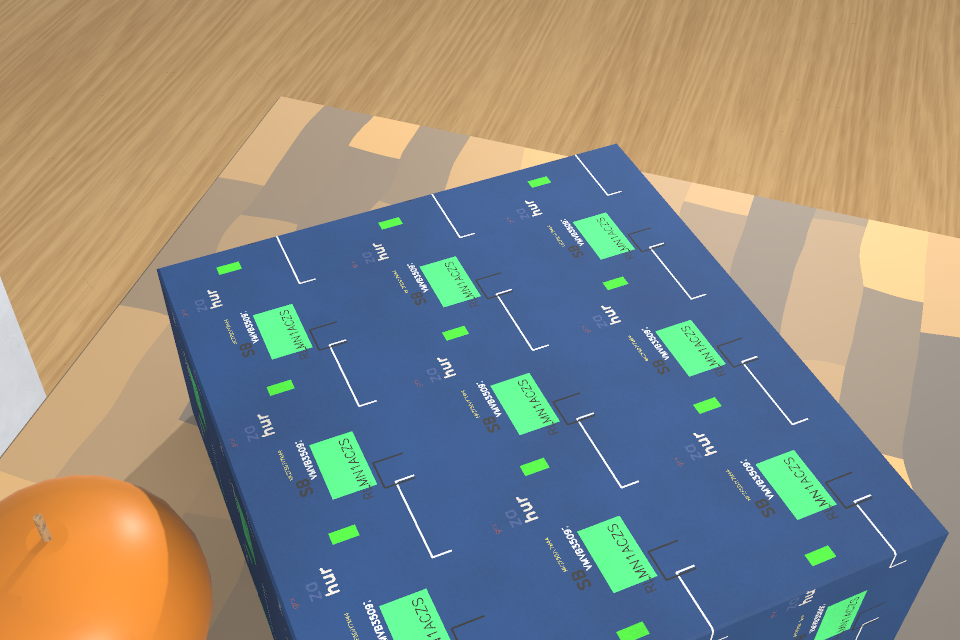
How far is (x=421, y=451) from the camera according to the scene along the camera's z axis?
0.348m

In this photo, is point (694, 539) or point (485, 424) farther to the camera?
point (485, 424)

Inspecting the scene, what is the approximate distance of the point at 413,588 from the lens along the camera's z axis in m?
0.316

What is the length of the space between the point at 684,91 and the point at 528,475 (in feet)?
5.319

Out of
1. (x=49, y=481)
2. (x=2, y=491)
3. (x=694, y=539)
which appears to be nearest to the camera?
(x=694, y=539)

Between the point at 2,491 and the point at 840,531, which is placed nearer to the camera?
the point at 840,531

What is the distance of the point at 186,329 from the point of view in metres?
0.382

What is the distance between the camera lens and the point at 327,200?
1.795 feet

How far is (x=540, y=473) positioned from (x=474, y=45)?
169.9cm

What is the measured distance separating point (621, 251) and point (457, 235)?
5.8cm

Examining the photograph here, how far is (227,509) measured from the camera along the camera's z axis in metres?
0.426

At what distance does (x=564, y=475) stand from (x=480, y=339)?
59 mm

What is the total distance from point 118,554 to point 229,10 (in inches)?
72.24

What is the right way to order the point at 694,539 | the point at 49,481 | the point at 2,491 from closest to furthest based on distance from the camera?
the point at 694,539 → the point at 49,481 → the point at 2,491

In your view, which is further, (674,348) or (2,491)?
(2,491)

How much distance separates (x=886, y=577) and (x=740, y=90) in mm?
1638

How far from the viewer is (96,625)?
0.321 metres

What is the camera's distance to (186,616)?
13.44 inches

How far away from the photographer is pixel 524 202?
0.428 m

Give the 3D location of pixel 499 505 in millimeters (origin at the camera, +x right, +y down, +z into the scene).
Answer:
(6, 53, 335)

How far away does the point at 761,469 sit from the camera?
1.131 feet

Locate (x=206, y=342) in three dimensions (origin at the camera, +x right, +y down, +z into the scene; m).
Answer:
(-0.087, 0.007, 0.378)

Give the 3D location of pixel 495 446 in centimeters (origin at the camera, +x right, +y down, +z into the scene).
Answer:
(0.5, 3.7, 34.9)
